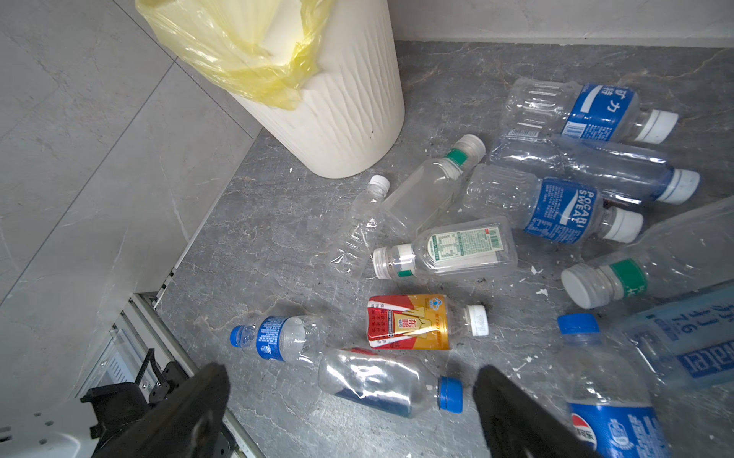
- Do you think the point at 216,279 or the point at 581,289 is closer to the camera? Return JSON.
- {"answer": "point at 581,289"}
- From where the camera is, is the point at 190,31 the more distant one compared to the point at 146,226? Return JSON.
- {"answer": false}
- So how far away from us is the point at 400,379 in this picture (mm)? Return JSON.
- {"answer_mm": 274}
- Tell me the distance from the viewpoint to the point at 589,279. In mm, please. Return JSON.
- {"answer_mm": 249}
- Estimate the distance between the camera and the point at 53,441. In mm, please. Return JSON.
- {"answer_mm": 256}
